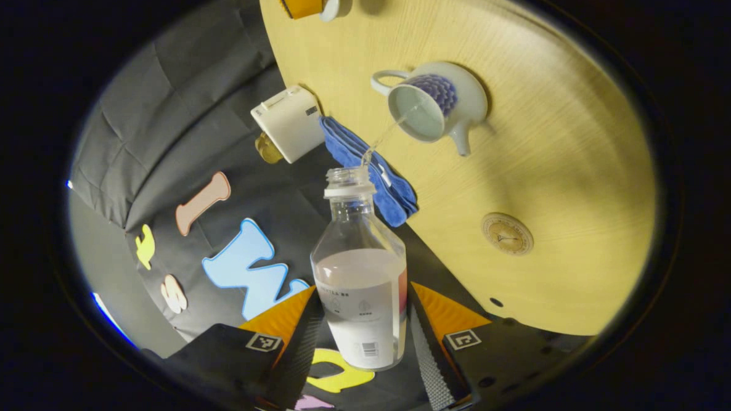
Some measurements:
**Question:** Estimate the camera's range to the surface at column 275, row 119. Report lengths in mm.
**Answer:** Maybe 413 mm.

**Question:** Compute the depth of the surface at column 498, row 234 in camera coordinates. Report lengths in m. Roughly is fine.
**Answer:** Roughly 0.28 m.

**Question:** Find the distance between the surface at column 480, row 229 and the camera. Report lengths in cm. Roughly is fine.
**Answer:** It's roughly 32 cm from the lens.

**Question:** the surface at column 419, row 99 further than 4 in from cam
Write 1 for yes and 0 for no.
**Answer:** 1

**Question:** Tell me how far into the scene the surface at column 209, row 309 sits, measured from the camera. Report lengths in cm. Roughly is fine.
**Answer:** 46 cm.

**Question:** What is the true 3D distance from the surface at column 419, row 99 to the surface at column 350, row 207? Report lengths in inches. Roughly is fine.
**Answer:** Roughly 5 in in a straight line.

